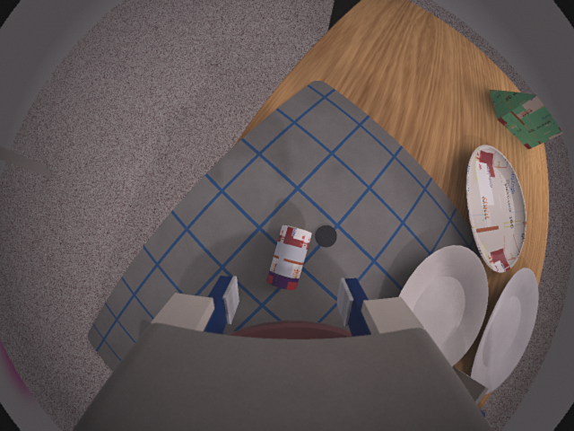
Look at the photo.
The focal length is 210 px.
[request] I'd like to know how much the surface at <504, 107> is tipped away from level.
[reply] 90 degrees
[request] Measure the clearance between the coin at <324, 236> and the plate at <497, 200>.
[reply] 0.17 m
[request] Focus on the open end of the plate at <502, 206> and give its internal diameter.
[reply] 0.17 m
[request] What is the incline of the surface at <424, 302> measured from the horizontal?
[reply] 0 degrees
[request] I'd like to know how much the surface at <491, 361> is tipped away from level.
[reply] 1 degree
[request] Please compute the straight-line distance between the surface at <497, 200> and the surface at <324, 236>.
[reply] 0.27 m
